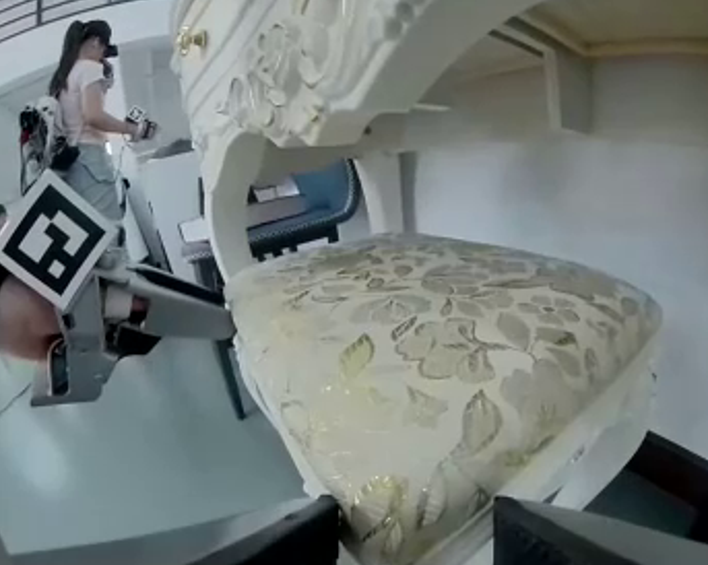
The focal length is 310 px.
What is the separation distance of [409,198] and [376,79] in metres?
0.65

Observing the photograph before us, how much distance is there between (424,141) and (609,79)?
1.207 ft

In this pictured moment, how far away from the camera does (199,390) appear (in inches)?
35.12

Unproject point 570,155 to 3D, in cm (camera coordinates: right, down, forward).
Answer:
(29.4, -19.5, 37.2)

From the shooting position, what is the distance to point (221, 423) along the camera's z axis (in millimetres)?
740

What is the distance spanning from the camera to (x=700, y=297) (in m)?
0.24

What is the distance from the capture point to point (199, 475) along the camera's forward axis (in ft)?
1.96

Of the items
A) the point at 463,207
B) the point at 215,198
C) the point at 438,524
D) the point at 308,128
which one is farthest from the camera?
the point at 463,207

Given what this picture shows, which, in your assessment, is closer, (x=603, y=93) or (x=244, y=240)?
(x=603, y=93)

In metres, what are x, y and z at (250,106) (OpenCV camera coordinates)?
(-0.073, -0.121, 0.208)

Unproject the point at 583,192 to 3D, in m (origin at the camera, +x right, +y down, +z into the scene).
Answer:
(0.314, -0.142, 0.370)

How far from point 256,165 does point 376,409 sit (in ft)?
1.09

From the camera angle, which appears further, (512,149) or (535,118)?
(512,149)

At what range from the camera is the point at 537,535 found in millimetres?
51

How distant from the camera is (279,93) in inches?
5.97

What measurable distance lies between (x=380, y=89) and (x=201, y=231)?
644 mm

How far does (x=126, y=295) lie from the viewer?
215 millimetres

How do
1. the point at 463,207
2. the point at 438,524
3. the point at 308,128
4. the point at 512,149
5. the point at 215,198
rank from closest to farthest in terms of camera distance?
the point at 438,524 → the point at 308,128 → the point at 512,149 → the point at 215,198 → the point at 463,207

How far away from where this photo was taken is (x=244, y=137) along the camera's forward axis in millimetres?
284

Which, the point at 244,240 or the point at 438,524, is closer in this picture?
the point at 438,524

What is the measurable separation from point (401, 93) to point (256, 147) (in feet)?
0.80

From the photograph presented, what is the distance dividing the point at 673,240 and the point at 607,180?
4.64 inches

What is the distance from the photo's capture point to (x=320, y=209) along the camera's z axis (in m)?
0.80
